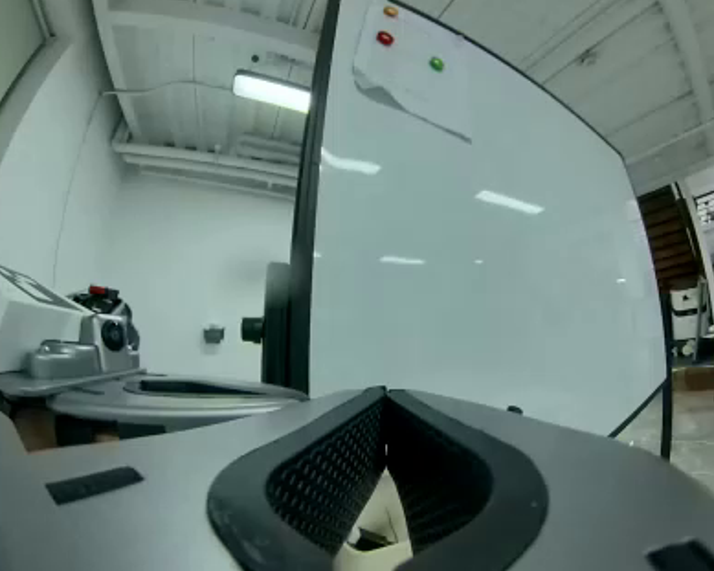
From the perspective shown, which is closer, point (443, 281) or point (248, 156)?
point (443, 281)

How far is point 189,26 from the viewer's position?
3.515 ft

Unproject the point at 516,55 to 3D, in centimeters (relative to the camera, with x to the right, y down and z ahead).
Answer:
(101.5, -146.3, 124.4)

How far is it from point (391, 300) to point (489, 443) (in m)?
0.26

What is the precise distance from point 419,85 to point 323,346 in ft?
1.42

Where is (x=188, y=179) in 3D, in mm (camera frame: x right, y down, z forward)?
(-1721, -1017, 2460)

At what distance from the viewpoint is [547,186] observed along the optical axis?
0.47 m

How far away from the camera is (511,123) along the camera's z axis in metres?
0.46

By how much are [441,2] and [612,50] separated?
1368mm

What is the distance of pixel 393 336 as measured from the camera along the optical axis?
0.32 meters

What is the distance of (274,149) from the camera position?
230.0cm

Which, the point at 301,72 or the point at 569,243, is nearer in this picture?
the point at 569,243

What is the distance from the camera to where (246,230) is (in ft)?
8.80

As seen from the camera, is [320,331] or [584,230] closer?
[320,331]

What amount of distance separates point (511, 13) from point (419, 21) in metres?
1.35

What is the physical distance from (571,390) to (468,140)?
0.49 m

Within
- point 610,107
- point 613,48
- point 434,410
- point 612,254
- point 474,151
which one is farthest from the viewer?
point 610,107

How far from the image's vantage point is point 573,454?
5.3 cm

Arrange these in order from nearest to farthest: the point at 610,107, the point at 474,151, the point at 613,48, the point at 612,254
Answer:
the point at 474,151 → the point at 612,254 → the point at 613,48 → the point at 610,107

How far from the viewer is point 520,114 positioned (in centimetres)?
48.4

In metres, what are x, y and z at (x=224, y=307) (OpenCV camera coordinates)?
(-1.226, 0.222, 2.499)

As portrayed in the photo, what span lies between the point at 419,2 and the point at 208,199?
2497mm

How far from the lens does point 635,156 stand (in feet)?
5.93
